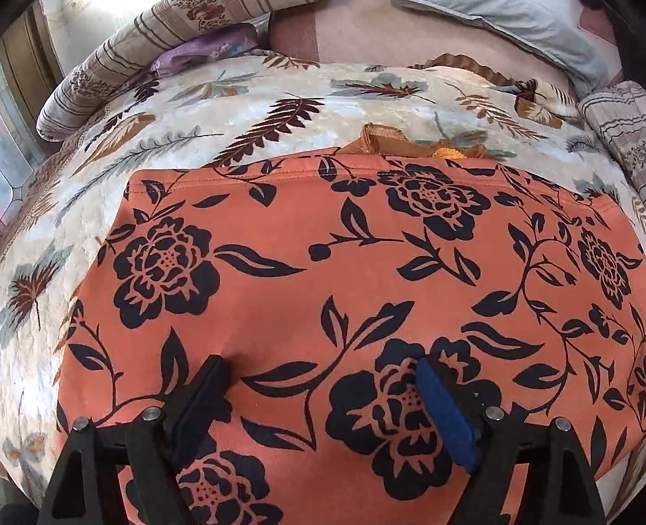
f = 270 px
Prompt: What distance is pixel (389, 449) from the camera at? [inches] Answer in JSON.
Response: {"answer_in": 3.2}

Prompt: How far is pixel (501, 95) from me, looking through this camera? [inches] Answer in JSON.
Response: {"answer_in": 13.9}

Prompt: Along the viewing direction, how far away is the bed @ (275, 101)? [inches] Answer in JSON.
Response: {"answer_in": 11.8}

Prompt: How much further from the lens than pixel (278, 411) is pixel (244, 146)? [inches] Answer in JSON.
Response: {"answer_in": 5.9}

Prompt: Distance from camera to the orange floral garment @ (363, 291): does it exceed 2.7 in? Answer in JSON.
Response: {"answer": true}

Prompt: whats closer to the camera pixel (228, 404) or pixel (277, 164)
Answer in JSON.
Response: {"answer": "pixel (228, 404)"}

Prompt: Between the bed @ (275, 101) and pixel (389, 449), how far is it? [inches] Answer in JSON.
Response: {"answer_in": 14.2}

Prompt: How far is pixel (526, 351) from me, looking through this camera? [inches] Answer in JSON.
Response: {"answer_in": 3.7}

